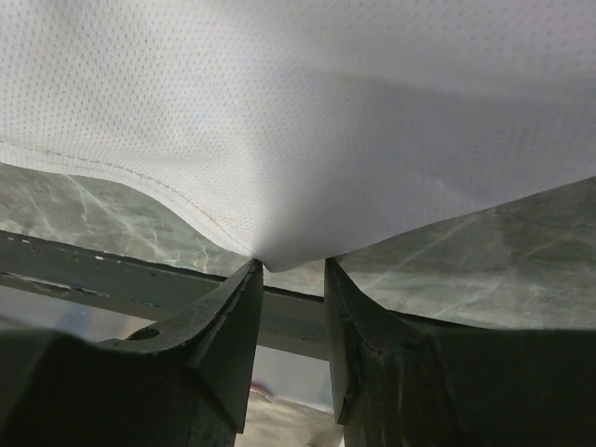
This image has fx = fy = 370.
What is the distance between the camera and point [265, 424]? (Unit: centimetres) Roughly is fine.
74 centimetres
between point [433, 254] and point [115, 217] which is further from camera
Point [115, 217]
What's the depth of point [308, 139] in this frame? (Unit: centimetres) Roughly is fine.
9 centimetres
the depth at point [242, 349]? (Unit: centimetres) Roughly is fine.
11 centimetres
Estimate the distance between the camera and point [539, 146]. (Unit: centimetres) Roughly is fine.
8 centimetres
Is point [368, 291] at less than 40 centimetres from the camera?
Yes
